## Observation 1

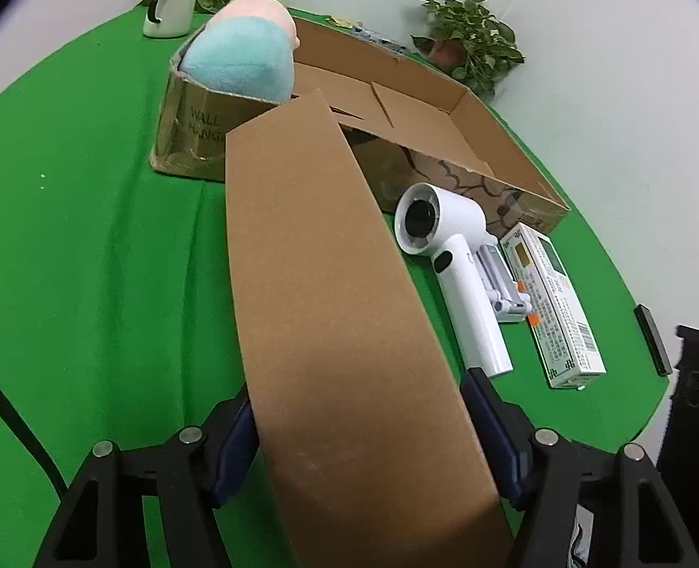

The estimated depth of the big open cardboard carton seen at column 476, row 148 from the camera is 473 millimeters.
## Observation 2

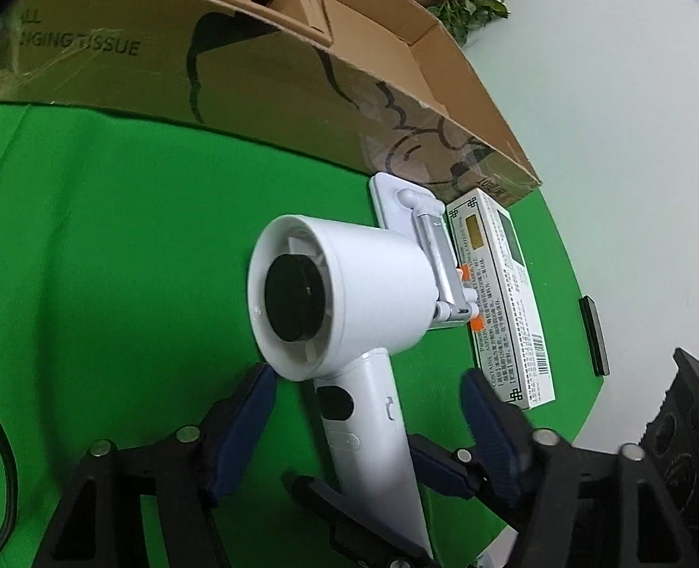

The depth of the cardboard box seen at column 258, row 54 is 106 millimeters.
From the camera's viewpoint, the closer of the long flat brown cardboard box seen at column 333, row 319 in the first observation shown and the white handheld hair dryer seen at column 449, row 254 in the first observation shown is the long flat brown cardboard box.
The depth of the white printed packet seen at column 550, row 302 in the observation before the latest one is 261 millimeters.
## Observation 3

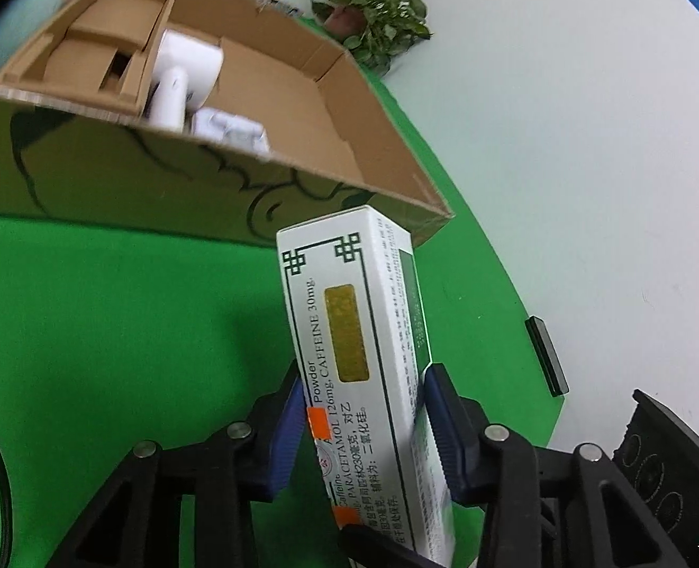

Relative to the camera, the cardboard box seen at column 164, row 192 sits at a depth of 141 millimeters.
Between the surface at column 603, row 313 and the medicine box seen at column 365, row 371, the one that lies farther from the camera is the surface at column 603, row 313.
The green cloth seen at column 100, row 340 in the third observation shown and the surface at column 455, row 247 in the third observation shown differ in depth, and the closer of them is the green cloth seen at column 100, row 340 in the third observation shown.
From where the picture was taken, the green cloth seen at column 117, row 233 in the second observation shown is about 101 millimeters away.
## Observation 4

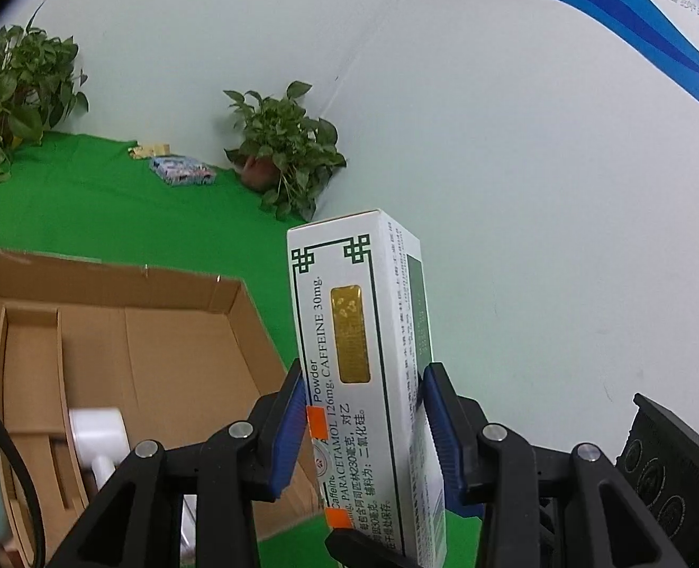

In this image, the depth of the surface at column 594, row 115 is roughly 487 millimeters.
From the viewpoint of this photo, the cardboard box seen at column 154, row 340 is 373 millimeters away.
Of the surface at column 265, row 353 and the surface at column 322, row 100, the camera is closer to the surface at column 265, row 353.
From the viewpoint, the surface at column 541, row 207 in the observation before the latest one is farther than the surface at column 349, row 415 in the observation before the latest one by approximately 508 millimeters.
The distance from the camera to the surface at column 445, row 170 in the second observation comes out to 216 millimeters.
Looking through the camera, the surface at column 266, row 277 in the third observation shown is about 198 millimeters away.
